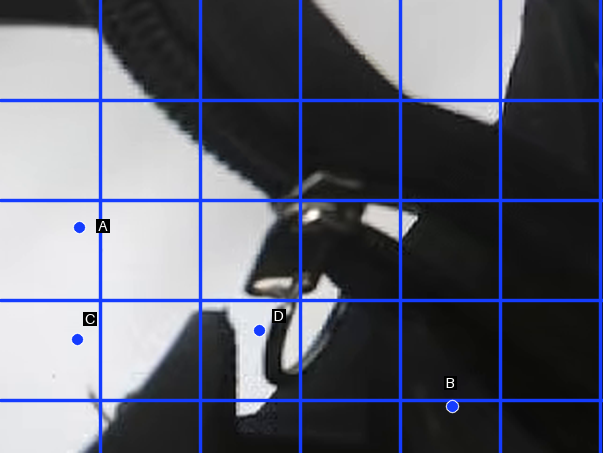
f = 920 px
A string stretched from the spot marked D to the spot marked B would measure 21 cm.
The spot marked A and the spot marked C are 4 cm apart.
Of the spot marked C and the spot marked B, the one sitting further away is the spot marked C.
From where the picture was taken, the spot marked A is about 32 cm away.
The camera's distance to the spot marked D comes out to 30 cm.
